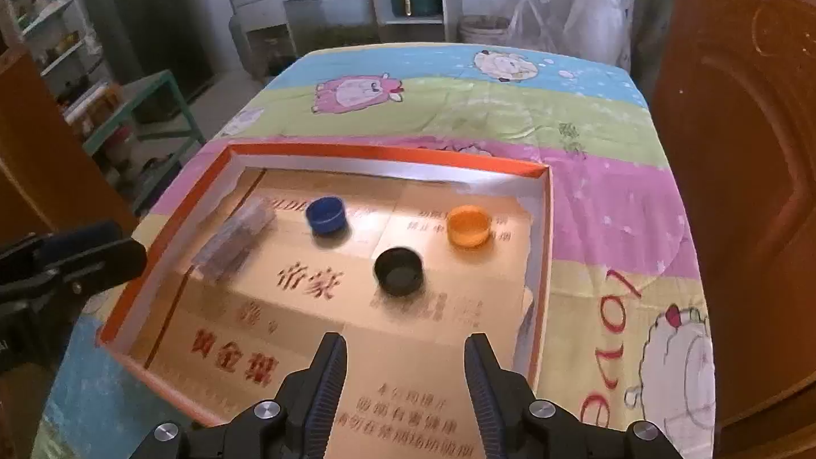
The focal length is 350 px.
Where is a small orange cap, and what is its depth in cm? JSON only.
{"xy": [466, 222], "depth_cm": 23.8}
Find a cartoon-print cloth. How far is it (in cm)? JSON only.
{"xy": [628, 345], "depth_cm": 18.3}
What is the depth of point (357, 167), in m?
0.290
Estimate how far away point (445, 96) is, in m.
0.368
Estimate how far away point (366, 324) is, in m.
0.209
